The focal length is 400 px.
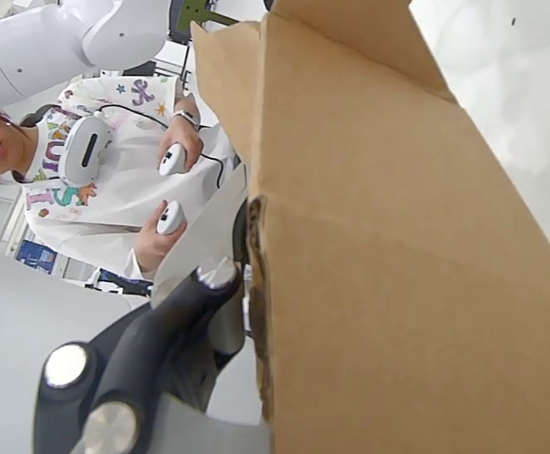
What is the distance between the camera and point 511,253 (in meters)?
0.085

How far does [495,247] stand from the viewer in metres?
0.084

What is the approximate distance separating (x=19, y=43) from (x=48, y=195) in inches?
18.92

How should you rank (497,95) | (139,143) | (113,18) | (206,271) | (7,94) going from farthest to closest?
(139,143), (7,94), (113,18), (497,95), (206,271)

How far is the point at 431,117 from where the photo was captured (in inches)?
4.15

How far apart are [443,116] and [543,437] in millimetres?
79

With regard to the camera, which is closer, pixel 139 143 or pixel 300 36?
pixel 300 36

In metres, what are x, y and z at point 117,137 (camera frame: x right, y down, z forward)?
(-0.347, -0.195, 0.847)

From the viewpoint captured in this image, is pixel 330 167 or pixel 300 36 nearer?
pixel 330 167

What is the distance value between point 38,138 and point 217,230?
88.7 cm

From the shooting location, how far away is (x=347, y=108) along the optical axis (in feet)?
0.298

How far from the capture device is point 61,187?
32.78 inches

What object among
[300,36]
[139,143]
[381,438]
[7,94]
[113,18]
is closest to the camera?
[381,438]

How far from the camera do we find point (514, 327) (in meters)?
0.075

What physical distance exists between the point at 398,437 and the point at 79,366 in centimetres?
5.2

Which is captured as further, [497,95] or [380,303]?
[497,95]

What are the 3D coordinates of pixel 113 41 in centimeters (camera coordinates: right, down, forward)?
(-18.4, -20.8, 41.5)

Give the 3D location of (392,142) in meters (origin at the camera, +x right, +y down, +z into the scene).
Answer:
(0.027, -0.020, 0.091)

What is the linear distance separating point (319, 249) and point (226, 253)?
31mm

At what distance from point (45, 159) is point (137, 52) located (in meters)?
0.497

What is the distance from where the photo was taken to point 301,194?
69mm

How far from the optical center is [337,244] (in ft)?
0.219

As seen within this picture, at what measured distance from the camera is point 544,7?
190mm
